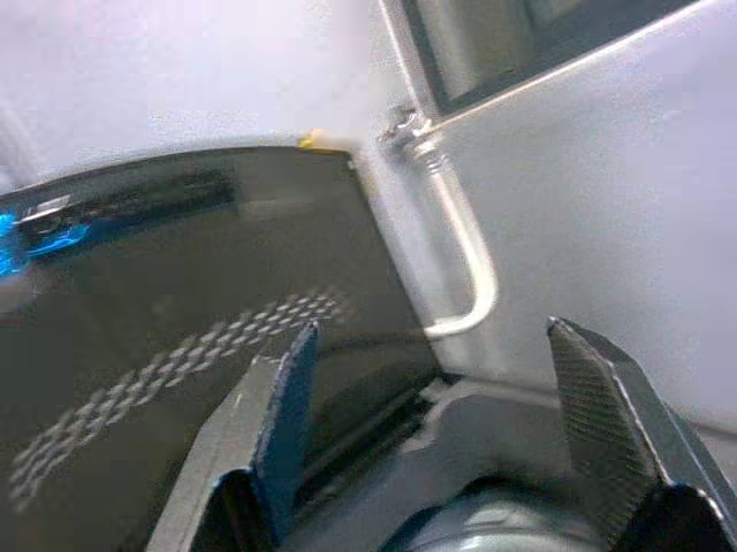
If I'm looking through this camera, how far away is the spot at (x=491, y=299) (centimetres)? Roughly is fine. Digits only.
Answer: 61
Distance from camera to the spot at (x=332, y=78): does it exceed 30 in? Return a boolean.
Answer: False
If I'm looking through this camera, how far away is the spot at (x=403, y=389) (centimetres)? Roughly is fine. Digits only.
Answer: 47
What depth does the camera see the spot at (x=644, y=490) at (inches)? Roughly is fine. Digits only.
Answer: 3
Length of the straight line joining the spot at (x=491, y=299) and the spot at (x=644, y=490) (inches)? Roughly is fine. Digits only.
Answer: 22
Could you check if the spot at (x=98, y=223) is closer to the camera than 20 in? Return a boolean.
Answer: True
